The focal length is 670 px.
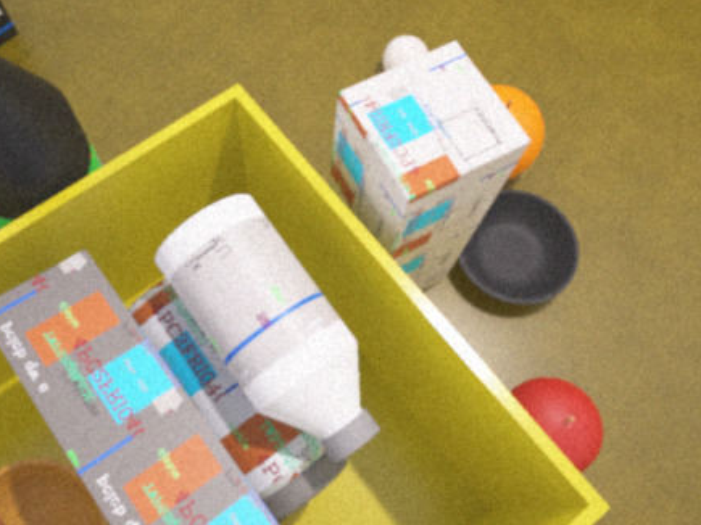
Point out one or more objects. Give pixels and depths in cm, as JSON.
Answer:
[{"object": "bottle", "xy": [269, 322], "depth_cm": 32.9}, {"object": "box", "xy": [423, 158], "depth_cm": 34.1}]

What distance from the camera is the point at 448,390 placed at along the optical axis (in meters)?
0.395

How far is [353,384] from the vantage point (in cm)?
34.5

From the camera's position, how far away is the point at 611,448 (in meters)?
0.506

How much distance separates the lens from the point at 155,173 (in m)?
0.396

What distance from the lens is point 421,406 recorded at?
46.5 cm

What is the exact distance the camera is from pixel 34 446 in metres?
0.466

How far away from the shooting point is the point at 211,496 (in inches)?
12.33
